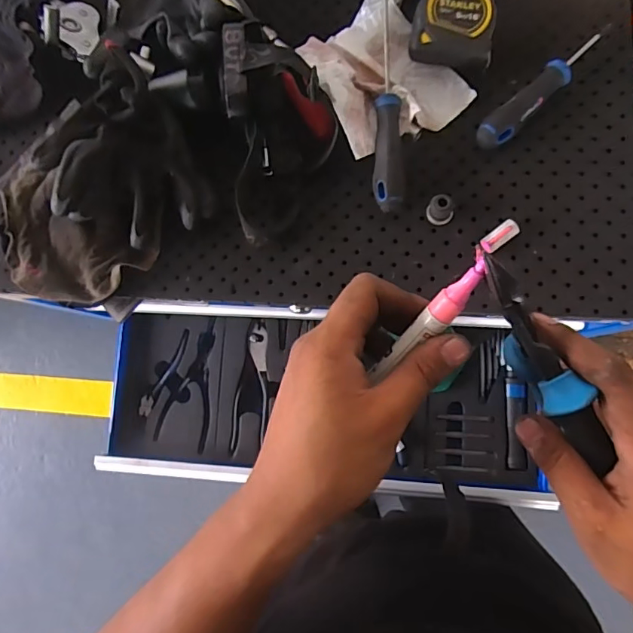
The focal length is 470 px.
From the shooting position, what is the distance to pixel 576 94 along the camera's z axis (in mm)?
422

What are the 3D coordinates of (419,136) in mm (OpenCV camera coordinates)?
(93, -163, 424)

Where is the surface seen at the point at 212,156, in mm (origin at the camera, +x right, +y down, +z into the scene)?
(-94, -145, 424)

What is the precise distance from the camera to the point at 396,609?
0.299 metres

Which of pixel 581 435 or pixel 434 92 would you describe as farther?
pixel 434 92

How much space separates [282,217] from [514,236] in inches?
8.08

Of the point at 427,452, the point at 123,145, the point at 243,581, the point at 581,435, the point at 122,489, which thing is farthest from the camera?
the point at 122,489

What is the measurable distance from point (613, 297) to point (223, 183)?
355 millimetres

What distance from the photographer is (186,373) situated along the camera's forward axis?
67.4 cm

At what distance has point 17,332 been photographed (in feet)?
4.539

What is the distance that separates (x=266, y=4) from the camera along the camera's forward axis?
466 millimetres

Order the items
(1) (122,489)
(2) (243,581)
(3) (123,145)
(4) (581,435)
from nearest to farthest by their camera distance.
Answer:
(2) (243,581), (4) (581,435), (3) (123,145), (1) (122,489)

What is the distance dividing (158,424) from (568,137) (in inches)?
23.66

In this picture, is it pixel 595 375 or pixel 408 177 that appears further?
pixel 408 177

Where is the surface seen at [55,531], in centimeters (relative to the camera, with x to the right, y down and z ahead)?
(-75.8, 62.5, 136.2)

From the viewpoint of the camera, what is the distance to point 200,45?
0.396 metres

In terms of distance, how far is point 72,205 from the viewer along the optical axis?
0.401 meters

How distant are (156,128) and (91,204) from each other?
8.7 centimetres

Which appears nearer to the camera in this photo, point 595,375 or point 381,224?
point 595,375

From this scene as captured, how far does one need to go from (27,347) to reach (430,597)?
1.438 m

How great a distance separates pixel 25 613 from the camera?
1.358m

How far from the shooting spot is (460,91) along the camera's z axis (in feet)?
1.414

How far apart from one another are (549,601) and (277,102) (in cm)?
45.2
